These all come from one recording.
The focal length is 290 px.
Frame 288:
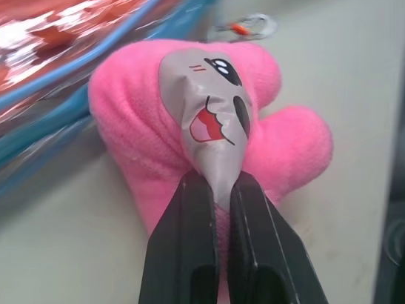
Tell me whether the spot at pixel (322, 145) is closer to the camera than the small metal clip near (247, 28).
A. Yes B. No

A. Yes

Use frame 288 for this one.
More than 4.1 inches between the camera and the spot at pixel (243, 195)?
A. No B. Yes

A. No

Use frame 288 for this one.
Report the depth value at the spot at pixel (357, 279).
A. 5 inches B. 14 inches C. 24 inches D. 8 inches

A. 5 inches

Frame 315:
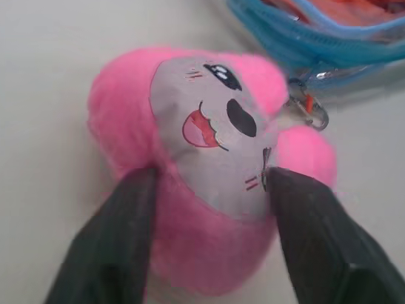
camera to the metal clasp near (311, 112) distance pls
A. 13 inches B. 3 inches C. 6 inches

C. 6 inches

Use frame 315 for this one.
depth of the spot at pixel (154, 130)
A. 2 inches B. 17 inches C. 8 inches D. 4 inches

D. 4 inches

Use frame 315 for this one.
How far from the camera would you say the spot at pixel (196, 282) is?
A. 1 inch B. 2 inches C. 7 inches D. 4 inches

D. 4 inches

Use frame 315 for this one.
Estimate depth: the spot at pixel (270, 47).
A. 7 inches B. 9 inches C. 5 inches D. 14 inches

A. 7 inches

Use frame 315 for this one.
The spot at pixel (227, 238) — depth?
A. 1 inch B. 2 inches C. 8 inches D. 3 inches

D. 3 inches

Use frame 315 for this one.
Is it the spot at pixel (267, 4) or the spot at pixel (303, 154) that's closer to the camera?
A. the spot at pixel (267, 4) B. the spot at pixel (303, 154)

B. the spot at pixel (303, 154)

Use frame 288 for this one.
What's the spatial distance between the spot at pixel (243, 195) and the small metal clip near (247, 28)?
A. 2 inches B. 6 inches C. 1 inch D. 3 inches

B. 6 inches

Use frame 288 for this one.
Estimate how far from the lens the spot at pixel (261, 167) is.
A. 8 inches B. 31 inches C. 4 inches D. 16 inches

C. 4 inches

